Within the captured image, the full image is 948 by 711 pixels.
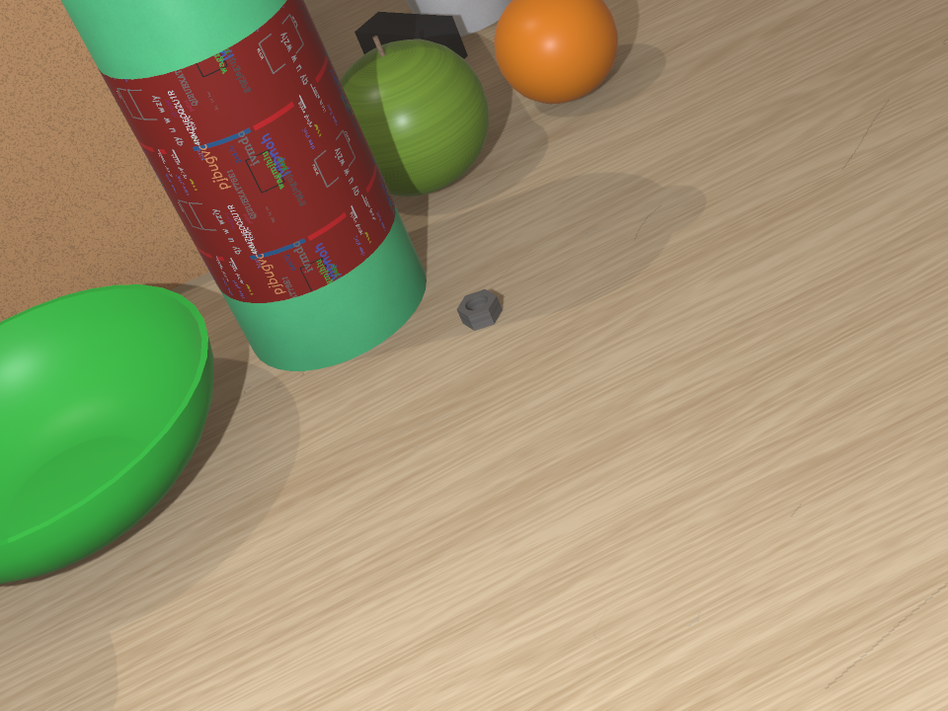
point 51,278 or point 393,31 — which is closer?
point 51,278

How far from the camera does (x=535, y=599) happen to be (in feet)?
1.807

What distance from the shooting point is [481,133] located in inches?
30.14

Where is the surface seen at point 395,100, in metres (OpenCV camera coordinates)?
(-0.037, -0.120, 0.741)

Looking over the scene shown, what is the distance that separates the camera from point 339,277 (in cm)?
67.9

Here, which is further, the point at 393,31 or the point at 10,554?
the point at 393,31

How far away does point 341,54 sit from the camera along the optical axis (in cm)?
95.2

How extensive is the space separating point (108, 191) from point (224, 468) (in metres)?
0.176

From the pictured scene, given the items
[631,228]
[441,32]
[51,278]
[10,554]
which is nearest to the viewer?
[10,554]

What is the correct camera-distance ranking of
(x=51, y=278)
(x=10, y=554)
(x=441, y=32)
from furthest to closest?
(x=441, y=32) → (x=51, y=278) → (x=10, y=554)

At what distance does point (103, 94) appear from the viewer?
741 millimetres

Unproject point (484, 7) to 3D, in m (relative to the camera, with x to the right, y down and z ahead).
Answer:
(0.006, -0.199, 0.905)

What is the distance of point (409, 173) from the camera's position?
0.755m

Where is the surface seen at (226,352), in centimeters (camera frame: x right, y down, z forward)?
(-11.6, -0.2, 74.1)

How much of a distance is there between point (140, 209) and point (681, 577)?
0.367 m

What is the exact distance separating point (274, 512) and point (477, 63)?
34.3 cm

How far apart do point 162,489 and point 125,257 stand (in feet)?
0.638

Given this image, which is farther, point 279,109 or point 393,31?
point 393,31

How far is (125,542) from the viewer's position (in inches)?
25.80

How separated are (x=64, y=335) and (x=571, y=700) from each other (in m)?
0.335

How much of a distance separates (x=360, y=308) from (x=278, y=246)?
0.162 feet

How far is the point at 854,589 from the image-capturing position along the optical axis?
0.507 metres

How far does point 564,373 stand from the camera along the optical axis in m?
0.642
